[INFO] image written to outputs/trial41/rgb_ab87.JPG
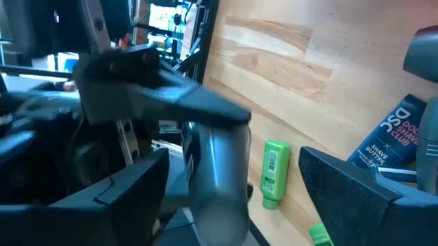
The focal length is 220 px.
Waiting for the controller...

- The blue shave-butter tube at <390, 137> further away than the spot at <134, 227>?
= yes
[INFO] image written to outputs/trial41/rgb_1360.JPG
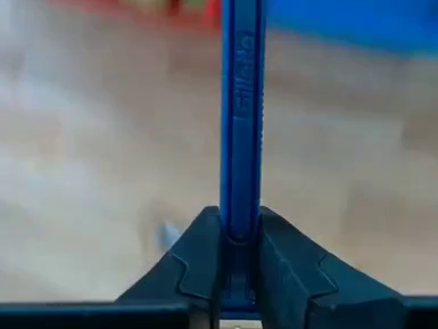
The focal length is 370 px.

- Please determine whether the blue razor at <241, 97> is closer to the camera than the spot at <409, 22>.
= yes
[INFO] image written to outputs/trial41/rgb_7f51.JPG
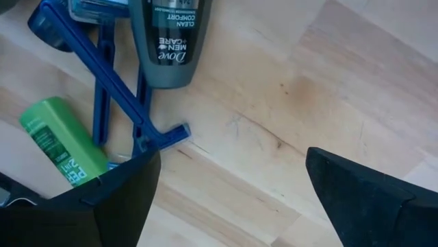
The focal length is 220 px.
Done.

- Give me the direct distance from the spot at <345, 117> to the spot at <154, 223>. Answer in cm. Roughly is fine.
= 19
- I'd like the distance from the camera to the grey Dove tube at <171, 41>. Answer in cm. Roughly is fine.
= 12
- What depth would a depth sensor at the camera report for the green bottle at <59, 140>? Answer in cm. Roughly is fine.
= 17
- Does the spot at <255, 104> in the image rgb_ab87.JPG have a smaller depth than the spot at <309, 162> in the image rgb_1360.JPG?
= no
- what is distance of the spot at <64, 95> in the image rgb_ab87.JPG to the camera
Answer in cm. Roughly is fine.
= 14
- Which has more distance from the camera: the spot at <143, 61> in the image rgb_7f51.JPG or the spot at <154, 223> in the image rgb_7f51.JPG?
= spot at <154, 223> in the image rgb_7f51.JPG
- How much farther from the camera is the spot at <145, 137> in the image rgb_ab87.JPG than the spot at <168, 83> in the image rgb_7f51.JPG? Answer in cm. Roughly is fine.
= 2
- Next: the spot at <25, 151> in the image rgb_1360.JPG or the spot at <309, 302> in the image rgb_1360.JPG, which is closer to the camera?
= spot at <309, 302> in the image rgb_1360.JPG
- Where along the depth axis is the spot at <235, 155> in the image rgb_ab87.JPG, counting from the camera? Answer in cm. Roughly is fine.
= 9
